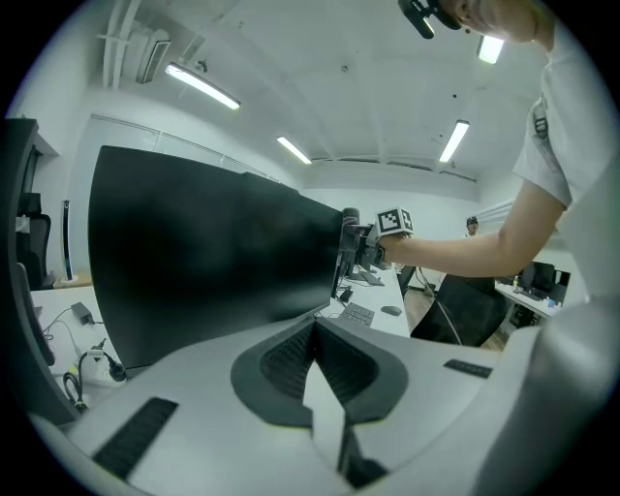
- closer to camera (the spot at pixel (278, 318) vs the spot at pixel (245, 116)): the spot at pixel (278, 318)
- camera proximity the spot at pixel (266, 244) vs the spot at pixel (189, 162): the spot at pixel (189, 162)
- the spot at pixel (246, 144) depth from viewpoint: 260.4 cm
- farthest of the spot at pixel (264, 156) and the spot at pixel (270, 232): the spot at pixel (264, 156)
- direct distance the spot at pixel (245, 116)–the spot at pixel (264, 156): 101.2 cm
